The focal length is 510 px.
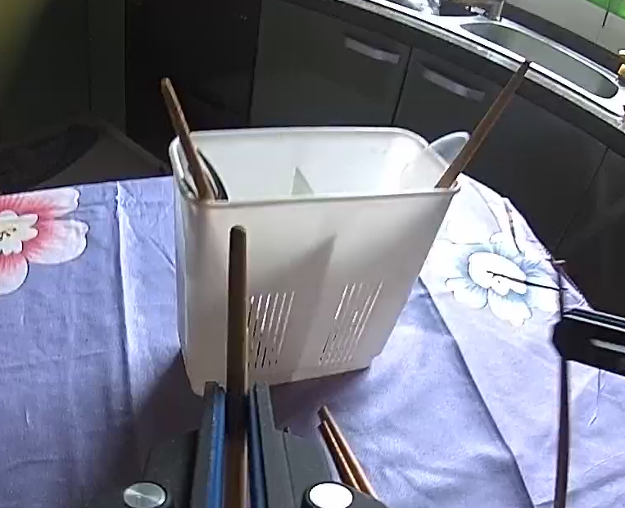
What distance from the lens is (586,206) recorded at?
794 mm

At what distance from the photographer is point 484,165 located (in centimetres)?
91.0

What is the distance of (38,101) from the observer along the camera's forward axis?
1637mm

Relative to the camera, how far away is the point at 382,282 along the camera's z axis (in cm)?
28.8

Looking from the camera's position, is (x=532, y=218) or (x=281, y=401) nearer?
(x=281, y=401)

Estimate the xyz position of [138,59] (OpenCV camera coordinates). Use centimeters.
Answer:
(-55.4, -65.3, 151.1)

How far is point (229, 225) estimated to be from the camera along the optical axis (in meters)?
0.218

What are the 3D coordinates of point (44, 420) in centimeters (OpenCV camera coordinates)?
(-16.6, 10.5, 27.2)

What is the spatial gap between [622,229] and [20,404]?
0.889 meters

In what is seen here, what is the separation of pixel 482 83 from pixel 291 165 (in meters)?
0.693

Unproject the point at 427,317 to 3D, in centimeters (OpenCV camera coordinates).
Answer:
(9.6, 5.1, 40.7)

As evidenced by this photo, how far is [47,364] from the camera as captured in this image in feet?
0.998

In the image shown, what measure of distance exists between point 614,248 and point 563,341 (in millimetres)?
729

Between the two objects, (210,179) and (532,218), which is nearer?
(210,179)

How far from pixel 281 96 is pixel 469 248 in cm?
82.2

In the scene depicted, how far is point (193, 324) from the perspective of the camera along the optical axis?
266 millimetres

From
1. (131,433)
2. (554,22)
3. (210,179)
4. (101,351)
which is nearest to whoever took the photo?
(210,179)

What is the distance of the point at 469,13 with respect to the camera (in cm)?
114.1

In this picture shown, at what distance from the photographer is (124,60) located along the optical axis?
1567mm

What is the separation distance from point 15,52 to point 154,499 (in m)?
1.848

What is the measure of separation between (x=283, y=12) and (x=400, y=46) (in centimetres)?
30.9

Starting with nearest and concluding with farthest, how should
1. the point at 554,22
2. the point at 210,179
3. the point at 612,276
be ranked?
the point at 210,179, the point at 612,276, the point at 554,22

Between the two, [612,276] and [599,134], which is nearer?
[599,134]
